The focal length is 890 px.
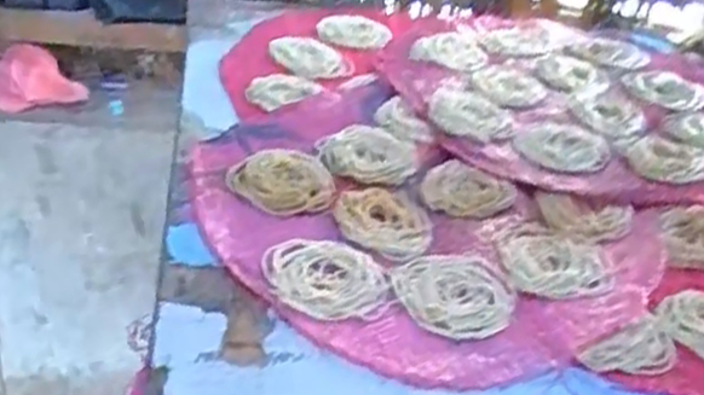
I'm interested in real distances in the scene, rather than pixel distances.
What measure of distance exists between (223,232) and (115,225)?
616 mm

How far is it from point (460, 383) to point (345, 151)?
0.24 meters

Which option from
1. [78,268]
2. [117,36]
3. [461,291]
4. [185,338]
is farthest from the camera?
[78,268]

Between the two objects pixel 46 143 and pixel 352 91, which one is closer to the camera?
pixel 352 91

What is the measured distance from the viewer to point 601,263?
0.63 m

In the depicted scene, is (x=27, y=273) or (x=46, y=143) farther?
(x=27, y=273)

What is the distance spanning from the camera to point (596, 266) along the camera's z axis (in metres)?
0.62

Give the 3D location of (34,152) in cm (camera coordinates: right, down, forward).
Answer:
(-40.7, -5.7, 111.1)

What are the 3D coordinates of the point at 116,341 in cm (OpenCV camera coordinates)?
(-35.7, 21.9, 133.1)

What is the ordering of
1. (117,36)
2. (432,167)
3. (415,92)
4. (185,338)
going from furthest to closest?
(117,36)
(415,92)
(432,167)
(185,338)

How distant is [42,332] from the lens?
1306 mm

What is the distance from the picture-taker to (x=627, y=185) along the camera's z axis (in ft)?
2.36

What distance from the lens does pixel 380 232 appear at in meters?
0.64

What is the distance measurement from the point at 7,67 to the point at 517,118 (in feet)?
2.35

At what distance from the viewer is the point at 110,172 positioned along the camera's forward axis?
113.3 centimetres

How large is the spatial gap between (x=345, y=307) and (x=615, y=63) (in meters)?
0.47

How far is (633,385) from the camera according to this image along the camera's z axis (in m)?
0.55

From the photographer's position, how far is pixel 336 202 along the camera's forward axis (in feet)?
2.17

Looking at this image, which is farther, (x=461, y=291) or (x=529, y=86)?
(x=529, y=86)

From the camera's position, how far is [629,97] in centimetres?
84.8

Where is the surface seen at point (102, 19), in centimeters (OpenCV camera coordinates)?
(-29.9, -21.3, 104.3)

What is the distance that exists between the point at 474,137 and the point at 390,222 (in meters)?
0.14

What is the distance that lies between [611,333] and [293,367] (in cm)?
20.5
